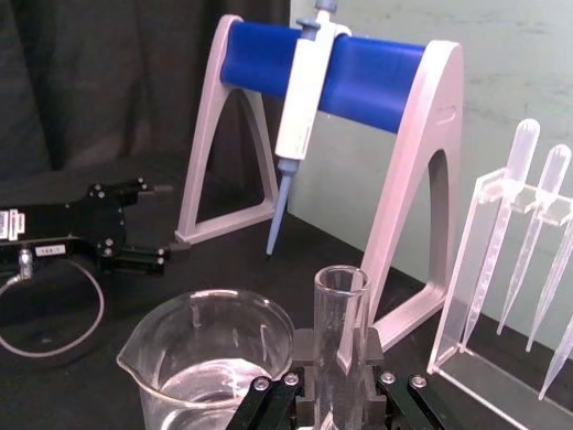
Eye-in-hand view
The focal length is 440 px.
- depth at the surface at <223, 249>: 22.6 in
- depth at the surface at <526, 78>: 25.0 in
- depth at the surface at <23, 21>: 25.7 in
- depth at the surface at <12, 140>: 27.7 in
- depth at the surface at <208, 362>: 12.2 in
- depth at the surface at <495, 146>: 27.9 in
